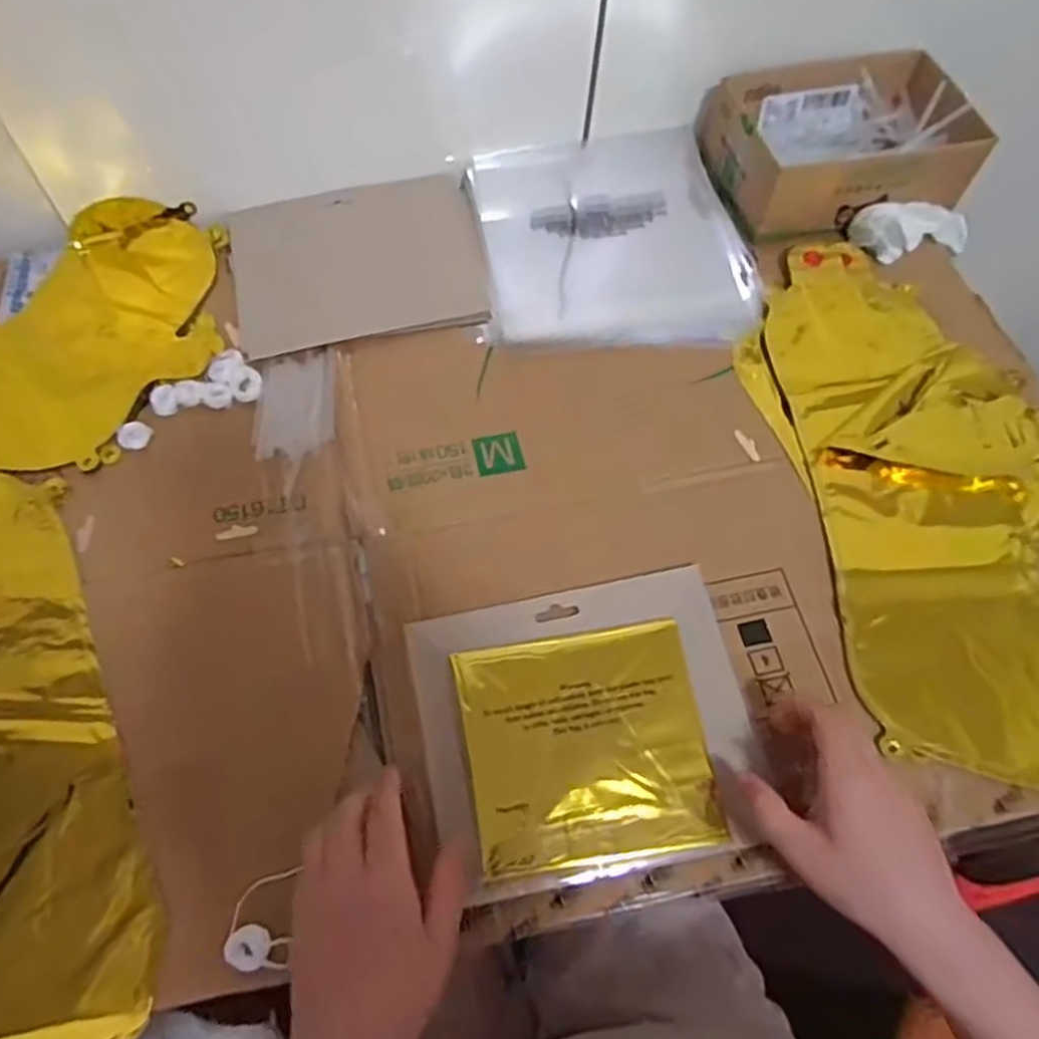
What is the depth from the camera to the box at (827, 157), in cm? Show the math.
Opposite edges: (704, 167), (984, 121)
Physical span across the line of sight ≈ 24.2 cm
Span in the image = √((984 - 704)² + (167 - 121)²) = 284 px
Focal length ≈ 750 px
Distance = focal length × physical span / span in the image = 750 × 24.2 / 284 = 63.9 cm
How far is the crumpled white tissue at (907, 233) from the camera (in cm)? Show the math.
Opposite edges: (847, 239), (965, 220)
Physical span across the line of sight ≈ 9.8 cm
Span in the image = √((965 - 847)² + (239 - 220)²) = 120 px
Distance = focal length × physical span / span in the image = 750 × 9.8 / 120 = 61.3 cm
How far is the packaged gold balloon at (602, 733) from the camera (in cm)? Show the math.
Opposite edges: (426, 778), (748, 709)
Physical span across the line of sight ≈ 19.7 cm
Span in the image = √((748 - 426)² + (778 - 709)²) = 329 px
Distance = focal length × physical span / span in the image = 750 × 19.7 / 329 = 44.9 cm
